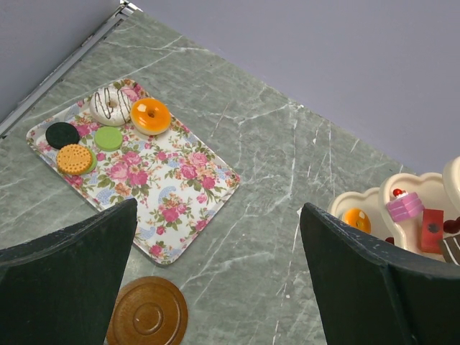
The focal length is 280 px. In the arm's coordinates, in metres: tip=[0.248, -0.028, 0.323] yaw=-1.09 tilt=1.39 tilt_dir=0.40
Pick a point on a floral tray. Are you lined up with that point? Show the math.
Floral tray: pixel (181, 183)
Going straight down, the gripper lands at: (140, 278)
Gap right in the picture ≈ 0.047 m
Gap up in the picture ≈ 0.161 m
Picture right, in the arm's axes = (cos(yaw), sin(yaw)) = (cos(-1.09), sin(-1.09)) = (0.462, -0.887)
Picture up, in the arm's axes = (-sin(yaw), cos(yaw)) = (0.887, 0.462)
Move = gap right × picture right + gap up × picture up = 0.047 × (0.462, -0.887) + 0.161 × (0.887, 0.462) = (0.165, 0.033) m
New position = tip + move = (0.248, -0.028) + (0.165, 0.033) = (0.413, 0.005) m
Distance to move = √(0.165² + 0.033²) = 0.168 m
Lined up (within 0.02 m)? 0.168 ≥ 0.02, so no
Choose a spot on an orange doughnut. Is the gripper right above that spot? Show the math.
Orange doughnut: pixel (151, 116)
Going straight down, the gripper lands at: (140, 278)
Gap right in the picture ≈ -0.024 m, ignoring height (the point only appears right of the landing spot because of the viewpoint)
Gap up in the picture ≈ 0.271 m
Picture right, in the arm's axes = (cos(yaw), sin(yaw)) = (cos(-1.09), sin(-1.09)) = (0.462, -0.887)
Picture up, in the arm's axes = (-sin(yaw), cos(yaw)) = (0.887, 0.462)
Move = gap right × picture right + gap up × picture up = -0.024 × (0.462, -0.887) + 0.271 × (0.887, 0.462) = (0.229, 0.146) m
New position = tip + move = (0.248, -0.028) + (0.229, 0.146) = (0.477, 0.118) m
Distance to move = √(0.229² + 0.146²) = 0.272 m
Lined up (within 0.02 m)? 0.272 ≥ 0.02, so no
